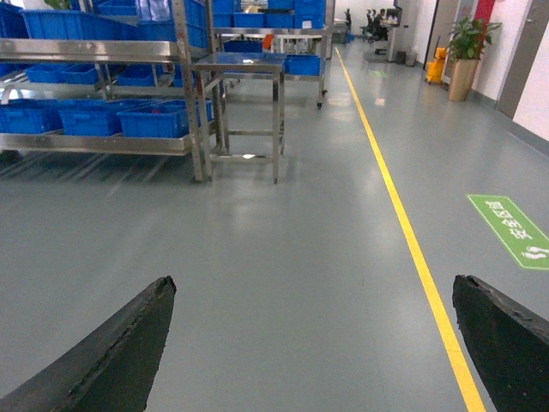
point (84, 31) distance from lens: 1.9 metres.
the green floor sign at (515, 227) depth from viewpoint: 2.0 metres.
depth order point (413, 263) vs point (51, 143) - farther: Point (51, 143).
